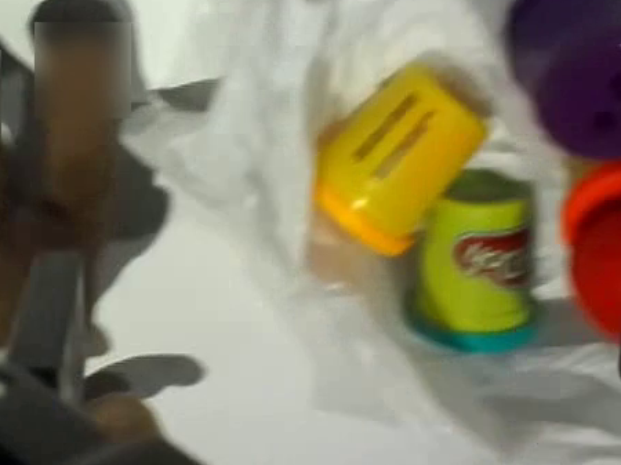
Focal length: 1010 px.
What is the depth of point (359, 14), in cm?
33.6
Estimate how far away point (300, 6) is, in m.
0.313
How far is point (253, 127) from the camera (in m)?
0.324
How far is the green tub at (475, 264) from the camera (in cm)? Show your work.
True size ≈ 4.2 cm
Edges: (416, 260), (534, 260)
Apparent size = 534 - 416 = 118 px
Distance from the camera = focal length × true size / apparent size = 1010 × 4.2 / 118 = 35.9 cm
